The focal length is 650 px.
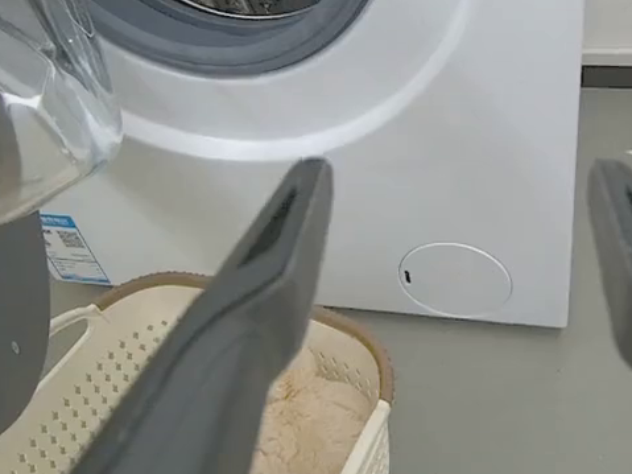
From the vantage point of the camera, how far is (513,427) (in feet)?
2.04

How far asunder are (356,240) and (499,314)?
165 millimetres

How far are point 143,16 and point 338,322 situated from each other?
31.9 centimetres

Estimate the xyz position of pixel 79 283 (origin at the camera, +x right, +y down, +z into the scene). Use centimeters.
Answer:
(-27.5, 5.0, 85.9)

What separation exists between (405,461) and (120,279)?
15.63 inches

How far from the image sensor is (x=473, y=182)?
1.798 ft

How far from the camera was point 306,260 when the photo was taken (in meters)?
0.10

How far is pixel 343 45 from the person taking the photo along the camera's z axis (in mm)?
517

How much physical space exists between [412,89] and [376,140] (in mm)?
59

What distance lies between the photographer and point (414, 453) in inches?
24.68

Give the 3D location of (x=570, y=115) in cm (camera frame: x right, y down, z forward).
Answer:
(19.5, -9.2, 47.0)

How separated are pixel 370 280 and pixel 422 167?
0.17m

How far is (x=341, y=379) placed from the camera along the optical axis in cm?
57.9

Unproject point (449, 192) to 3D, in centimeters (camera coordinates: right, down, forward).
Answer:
(11.7, -3.9, 56.5)

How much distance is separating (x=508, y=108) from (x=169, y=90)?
1.010ft

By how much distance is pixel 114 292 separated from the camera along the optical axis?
25.45 inches

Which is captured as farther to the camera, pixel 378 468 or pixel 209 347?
pixel 378 468

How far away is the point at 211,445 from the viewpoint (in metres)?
0.07

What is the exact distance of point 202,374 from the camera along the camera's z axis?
0.08 meters

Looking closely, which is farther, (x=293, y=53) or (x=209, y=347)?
(x=293, y=53)
